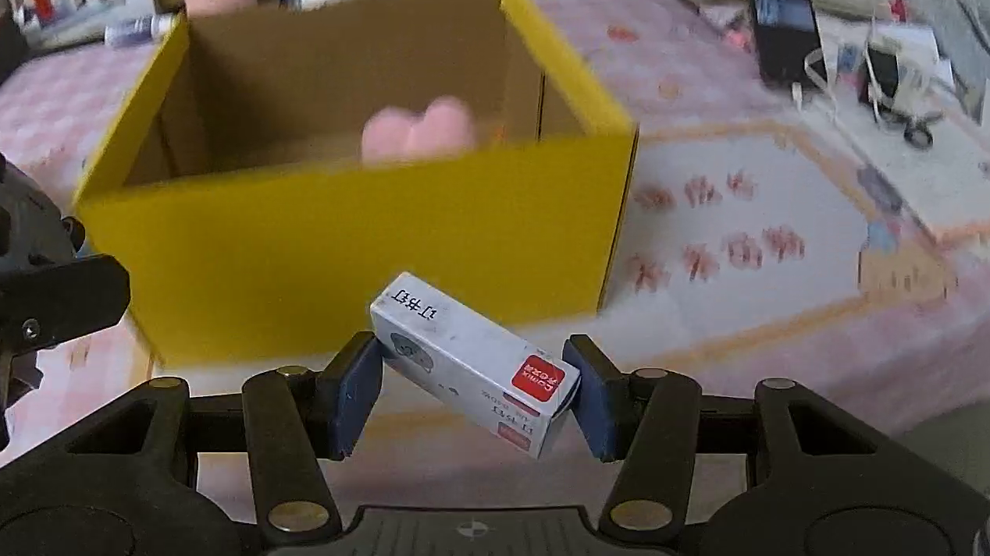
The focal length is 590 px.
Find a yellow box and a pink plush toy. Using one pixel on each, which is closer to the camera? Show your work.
Yellow box: at (226, 185), depth ≈ 21.2 cm
Pink plush toy: at (396, 136), depth ≈ 37.3 cm
Comparison: 21.2 < 37.3
Answer: yellow box
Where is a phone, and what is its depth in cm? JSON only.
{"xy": [782, 12], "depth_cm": 51.1}
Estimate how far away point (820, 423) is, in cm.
7.2
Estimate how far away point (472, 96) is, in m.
0.45
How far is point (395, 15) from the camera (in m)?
0.40
